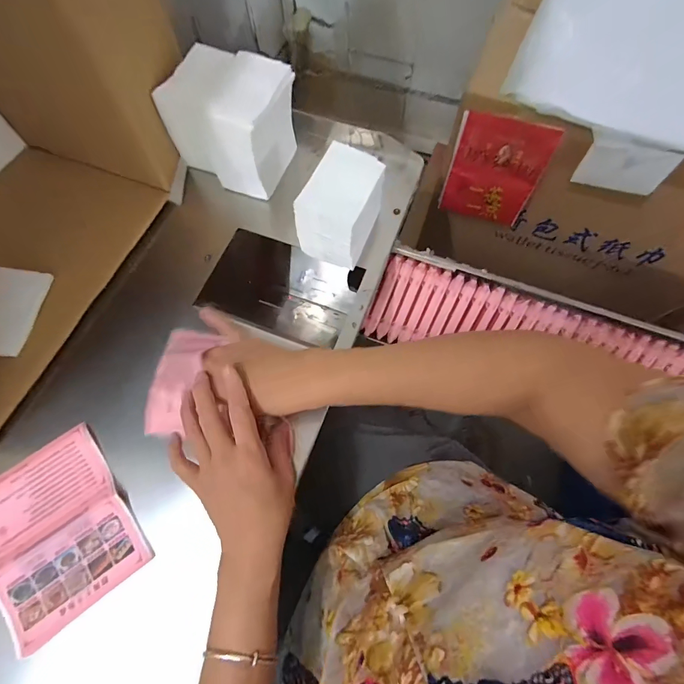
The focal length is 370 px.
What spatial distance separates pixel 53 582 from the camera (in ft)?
1.084

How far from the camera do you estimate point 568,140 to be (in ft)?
1.497

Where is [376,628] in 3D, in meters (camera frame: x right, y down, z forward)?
(0.024, 0.196, 0.250)

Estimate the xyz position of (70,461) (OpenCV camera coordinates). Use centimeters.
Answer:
(-27.0, 11.9, 36.6)

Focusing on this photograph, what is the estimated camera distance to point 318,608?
0.356 meters

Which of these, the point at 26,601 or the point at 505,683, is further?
the point at 26,601

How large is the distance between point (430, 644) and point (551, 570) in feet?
0.259

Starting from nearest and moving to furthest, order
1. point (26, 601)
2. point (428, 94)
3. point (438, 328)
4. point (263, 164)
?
point (26, 601) → point (263, 164) → point (438, 328) → point (428, 94)

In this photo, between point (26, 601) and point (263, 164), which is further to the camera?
point (263, 164)

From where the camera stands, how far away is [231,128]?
398mm

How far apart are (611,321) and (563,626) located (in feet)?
1.285

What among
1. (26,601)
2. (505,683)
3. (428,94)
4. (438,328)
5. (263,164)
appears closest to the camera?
(505,683)

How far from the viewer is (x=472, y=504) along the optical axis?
37.6 centimetres

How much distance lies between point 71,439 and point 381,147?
511 mm

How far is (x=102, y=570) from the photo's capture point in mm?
334

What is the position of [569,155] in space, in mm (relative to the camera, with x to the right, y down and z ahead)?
(297, -243, 477)

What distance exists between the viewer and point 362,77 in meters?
0.854

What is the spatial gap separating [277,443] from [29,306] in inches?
12.90

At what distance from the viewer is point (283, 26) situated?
31.31 inches

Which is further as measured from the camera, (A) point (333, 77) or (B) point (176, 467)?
(A) point (333, 77)

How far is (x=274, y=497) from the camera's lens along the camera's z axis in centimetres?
31.7

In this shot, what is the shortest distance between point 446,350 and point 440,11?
71.8cm

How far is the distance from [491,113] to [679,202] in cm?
27.8
